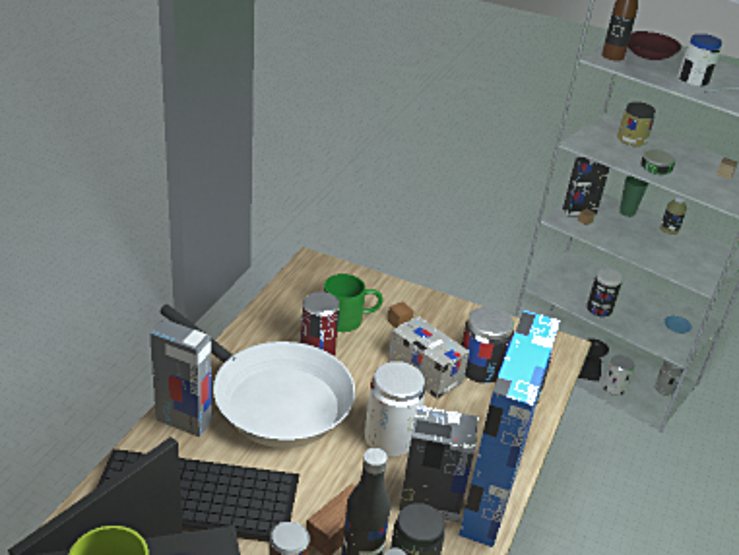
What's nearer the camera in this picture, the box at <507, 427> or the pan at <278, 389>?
the box
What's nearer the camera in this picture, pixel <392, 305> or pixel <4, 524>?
pixel <392, 305>
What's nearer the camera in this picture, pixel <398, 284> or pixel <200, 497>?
pixel <200, 497>
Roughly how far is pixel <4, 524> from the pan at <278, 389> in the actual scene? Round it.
~1.1 m
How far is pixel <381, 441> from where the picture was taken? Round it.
~1.5 m
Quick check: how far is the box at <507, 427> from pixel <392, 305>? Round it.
~0.6 m
